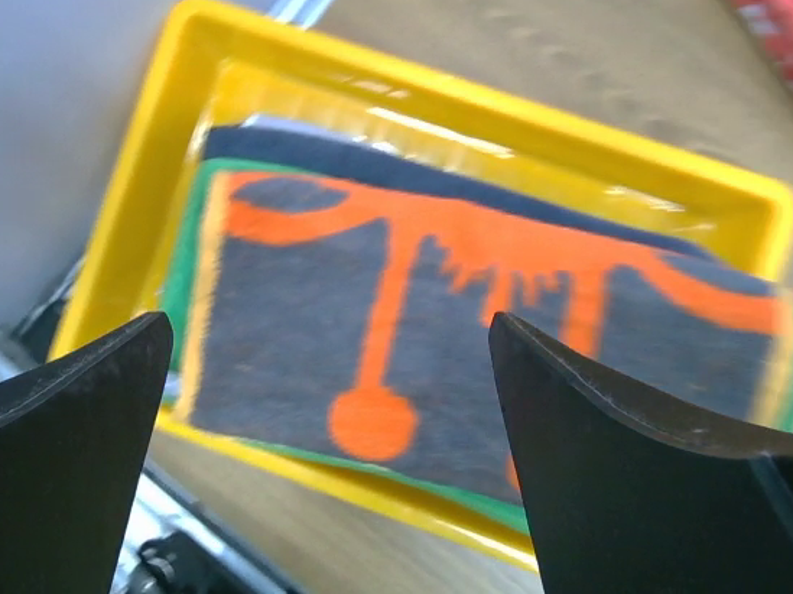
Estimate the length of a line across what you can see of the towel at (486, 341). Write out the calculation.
Actual size ≈ 12.7 cm
Opposite edges: (451, 487), (517, 216)
Size in the image = √((517 − 451)² + (487 − 216)²) = 279 px
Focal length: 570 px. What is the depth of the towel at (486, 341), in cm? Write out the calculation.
Depth = focal length × actual size ÷ size in the image = 570 × 12.7 ÷ 279 = 25.9 cm
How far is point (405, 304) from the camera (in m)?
0.259
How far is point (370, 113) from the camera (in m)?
0.379
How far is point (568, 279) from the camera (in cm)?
24.4
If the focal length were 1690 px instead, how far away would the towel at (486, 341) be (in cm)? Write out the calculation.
Depth = focal length × actual size ÷ size in the image = 1690 × 12.7 ÷ 279 = 76.9 cm
